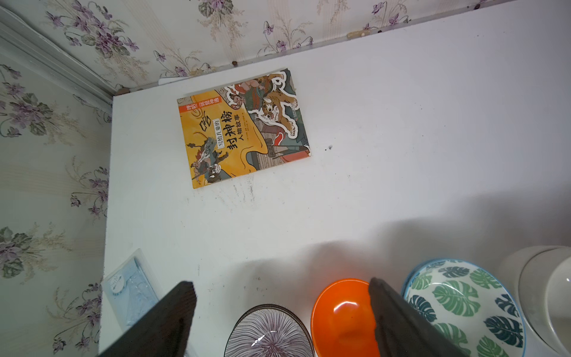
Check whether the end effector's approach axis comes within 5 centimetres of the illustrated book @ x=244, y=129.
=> No.
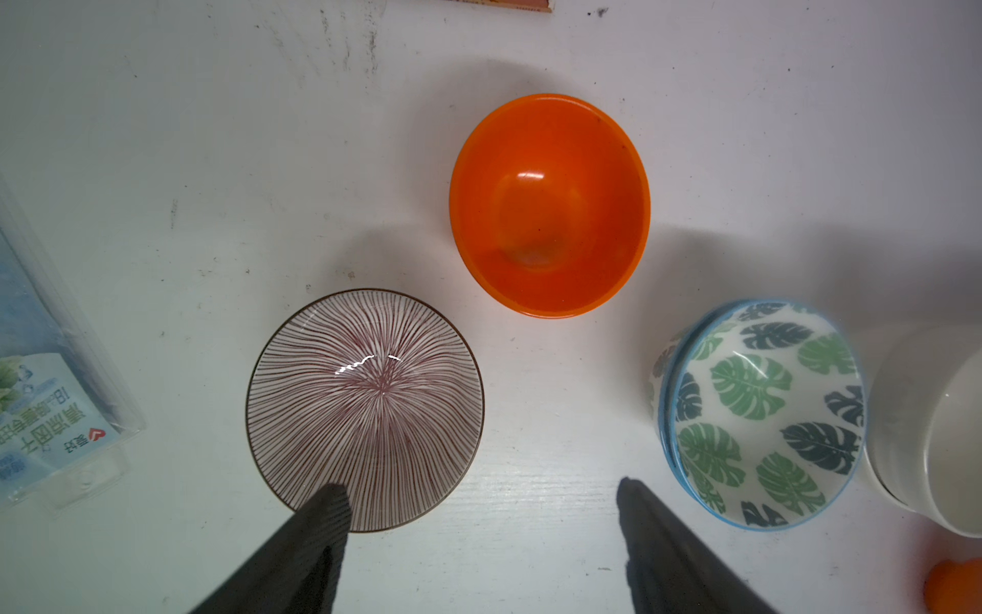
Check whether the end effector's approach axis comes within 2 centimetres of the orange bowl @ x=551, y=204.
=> No.
